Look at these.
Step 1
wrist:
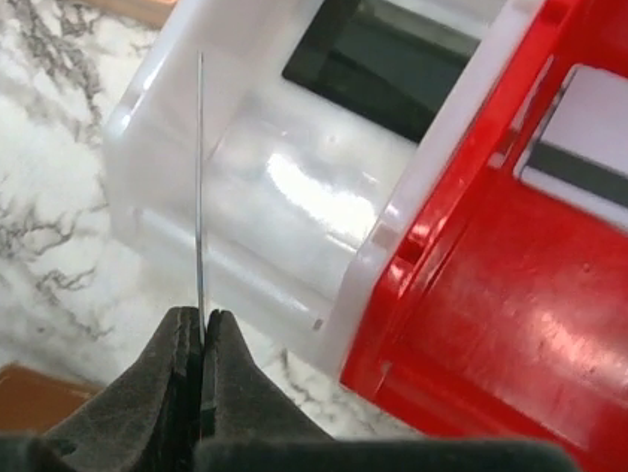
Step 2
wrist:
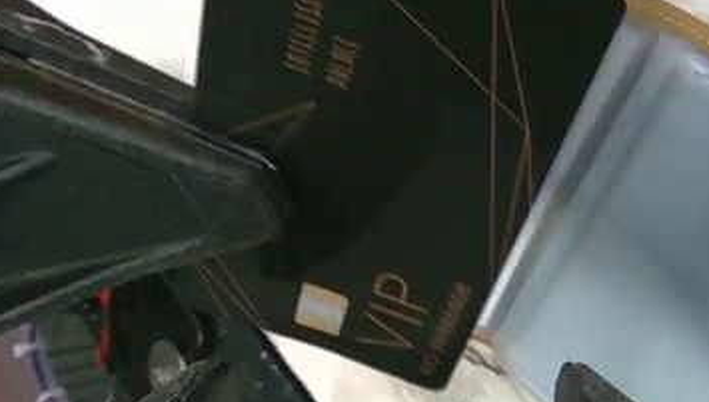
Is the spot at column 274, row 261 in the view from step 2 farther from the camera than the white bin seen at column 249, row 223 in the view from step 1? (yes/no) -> no
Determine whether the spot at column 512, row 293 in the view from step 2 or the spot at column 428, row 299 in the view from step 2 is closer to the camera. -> the spot at column 428, row 299 in the view from step 2
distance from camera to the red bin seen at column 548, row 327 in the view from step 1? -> 0.277 m
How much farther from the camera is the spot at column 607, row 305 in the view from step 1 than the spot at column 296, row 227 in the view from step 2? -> 0.129 m
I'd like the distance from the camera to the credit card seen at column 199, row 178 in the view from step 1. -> 0.310 m
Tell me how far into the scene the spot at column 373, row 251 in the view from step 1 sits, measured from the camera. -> 0.219 m
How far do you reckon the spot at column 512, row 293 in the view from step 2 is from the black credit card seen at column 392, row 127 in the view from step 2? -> 0.117 m
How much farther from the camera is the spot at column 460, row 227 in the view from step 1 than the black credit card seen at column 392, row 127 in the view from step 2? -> 0.128 m
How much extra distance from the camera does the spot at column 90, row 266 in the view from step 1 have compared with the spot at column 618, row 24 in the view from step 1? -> 0.073 m
